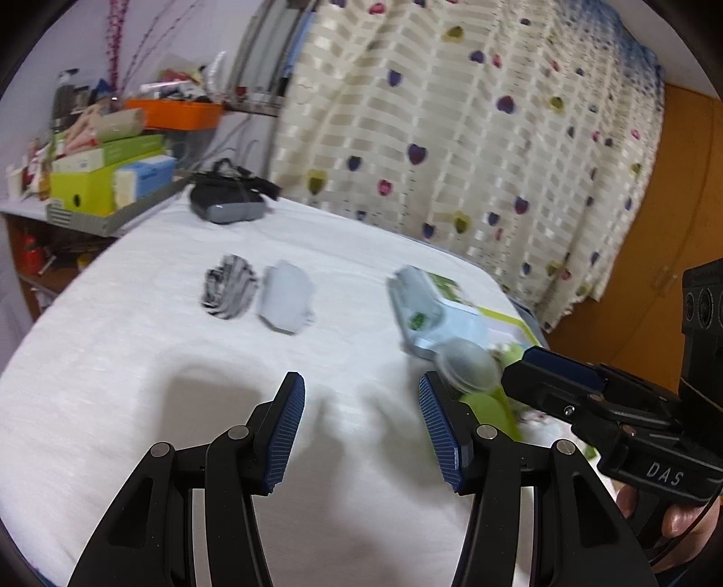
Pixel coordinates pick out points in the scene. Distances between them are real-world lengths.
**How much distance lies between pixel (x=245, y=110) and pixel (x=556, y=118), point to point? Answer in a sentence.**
The distance of pixel (x=245, y=110) from pixel (x=556, y=118) is about 1.003 meters.

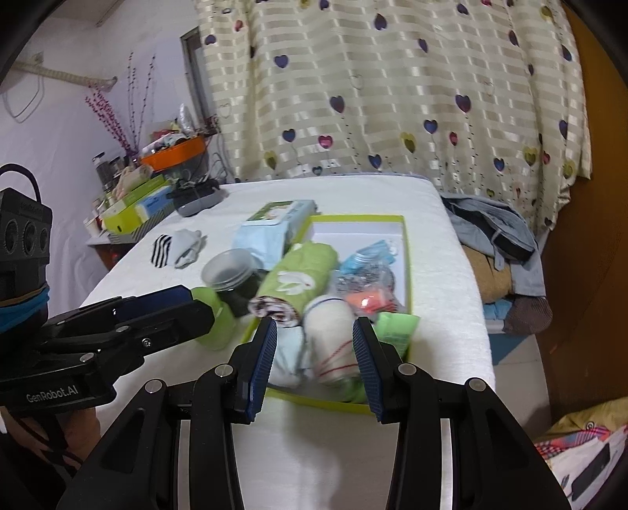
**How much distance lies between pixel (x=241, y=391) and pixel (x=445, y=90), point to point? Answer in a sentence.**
The distance of pixel (x=241, y=391) from pixel (x=445, y=90) is about 0.859 meters.

